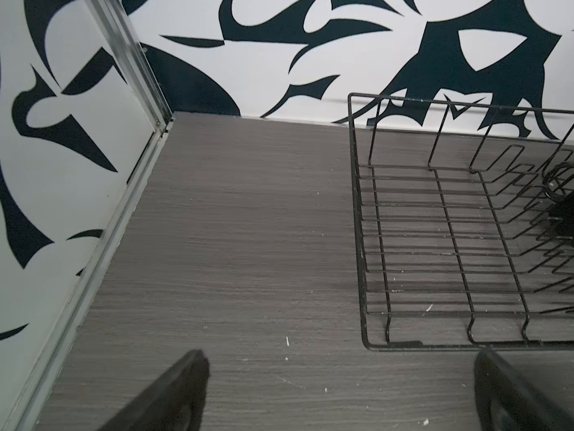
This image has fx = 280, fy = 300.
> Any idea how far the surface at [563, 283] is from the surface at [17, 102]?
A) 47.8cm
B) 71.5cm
B
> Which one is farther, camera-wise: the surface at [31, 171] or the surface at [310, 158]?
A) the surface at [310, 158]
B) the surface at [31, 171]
A
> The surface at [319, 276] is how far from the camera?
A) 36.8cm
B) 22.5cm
A
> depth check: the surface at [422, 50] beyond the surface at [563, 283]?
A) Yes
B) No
A
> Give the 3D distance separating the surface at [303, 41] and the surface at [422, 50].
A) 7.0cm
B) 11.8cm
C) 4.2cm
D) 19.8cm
D
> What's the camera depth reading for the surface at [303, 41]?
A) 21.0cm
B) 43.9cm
B
